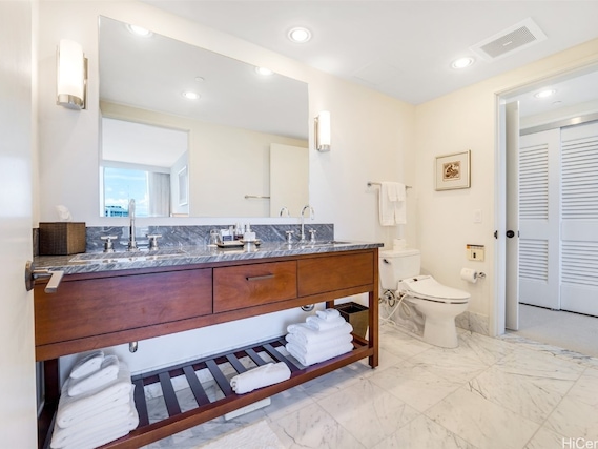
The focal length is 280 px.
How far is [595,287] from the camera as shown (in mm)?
2644

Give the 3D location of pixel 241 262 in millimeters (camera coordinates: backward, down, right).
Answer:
(-1303, 175, -265)

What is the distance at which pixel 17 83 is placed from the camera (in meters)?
0.61

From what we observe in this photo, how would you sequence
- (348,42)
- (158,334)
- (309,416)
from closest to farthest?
(158,334) → (309,416) → (348,42)

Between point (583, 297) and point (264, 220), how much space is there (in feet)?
10.9

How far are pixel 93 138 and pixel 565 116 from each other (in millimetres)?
4156

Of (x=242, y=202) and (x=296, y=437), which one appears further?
(x=242, y=202)

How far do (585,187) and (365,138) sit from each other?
2352 millimetres

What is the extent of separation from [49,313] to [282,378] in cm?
103

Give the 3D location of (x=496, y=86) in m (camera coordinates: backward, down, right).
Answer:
(-2.25, -1.15, 1.66)

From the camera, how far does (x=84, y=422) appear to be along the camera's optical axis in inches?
42.9

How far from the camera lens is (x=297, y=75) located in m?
2.16

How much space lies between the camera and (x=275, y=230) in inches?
80.8

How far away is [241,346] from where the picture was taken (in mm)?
1853

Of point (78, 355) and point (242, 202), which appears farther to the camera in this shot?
point (242, 202)

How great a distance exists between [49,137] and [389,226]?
246cm

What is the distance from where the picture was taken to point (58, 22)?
4.74ft

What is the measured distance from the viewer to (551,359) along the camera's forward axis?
1888 millimetres

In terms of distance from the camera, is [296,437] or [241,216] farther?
[241,216]

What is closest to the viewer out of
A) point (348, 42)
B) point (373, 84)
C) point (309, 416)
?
point (309, 416)

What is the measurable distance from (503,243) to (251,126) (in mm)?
2297

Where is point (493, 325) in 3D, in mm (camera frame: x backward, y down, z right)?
(-2273, 853, 1645)

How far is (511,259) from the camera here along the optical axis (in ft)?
7.93
